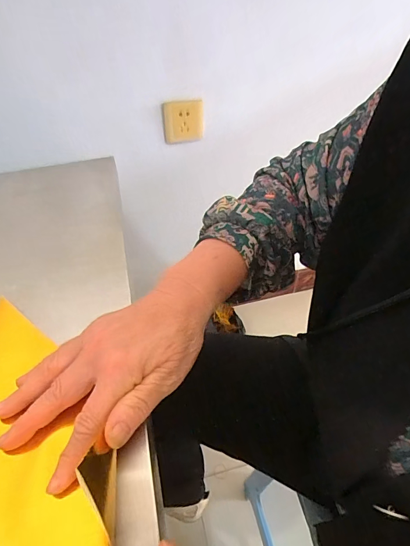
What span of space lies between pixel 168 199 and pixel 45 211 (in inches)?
20.83

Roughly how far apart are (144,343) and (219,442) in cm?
29.2

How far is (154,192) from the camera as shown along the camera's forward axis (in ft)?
2.993

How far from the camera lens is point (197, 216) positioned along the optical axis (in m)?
1.010

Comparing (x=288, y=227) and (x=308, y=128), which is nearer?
(x=288, y=227)

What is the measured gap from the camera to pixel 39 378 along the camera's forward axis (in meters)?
0.262

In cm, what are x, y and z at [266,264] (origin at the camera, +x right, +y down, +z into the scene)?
(6.2, -0.8, 34.8)

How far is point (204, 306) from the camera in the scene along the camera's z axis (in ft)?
0.943

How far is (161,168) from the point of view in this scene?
86.4 cm

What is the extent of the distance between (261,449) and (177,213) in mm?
675

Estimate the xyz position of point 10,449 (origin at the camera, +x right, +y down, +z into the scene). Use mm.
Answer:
(-137, 124, 245)

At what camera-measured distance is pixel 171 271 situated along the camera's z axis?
0.304 metres

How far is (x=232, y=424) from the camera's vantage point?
1.568 feet

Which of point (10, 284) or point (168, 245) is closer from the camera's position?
point (10, 284)

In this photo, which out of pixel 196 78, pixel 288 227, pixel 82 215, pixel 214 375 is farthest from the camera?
pixel 196 78

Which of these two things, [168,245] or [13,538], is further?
[168,245]

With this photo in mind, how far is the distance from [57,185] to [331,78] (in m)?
0.651

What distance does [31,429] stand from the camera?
248 mm

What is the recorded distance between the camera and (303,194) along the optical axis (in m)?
0.351

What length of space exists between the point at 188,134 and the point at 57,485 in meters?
0.735

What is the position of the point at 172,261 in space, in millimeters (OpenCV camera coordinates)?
(-99, -35, 1069)

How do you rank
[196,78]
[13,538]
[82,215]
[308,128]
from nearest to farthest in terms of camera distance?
[13,538] → [82,215] → [196,78] → [308,128]

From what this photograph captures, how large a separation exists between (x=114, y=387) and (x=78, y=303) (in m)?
0.130
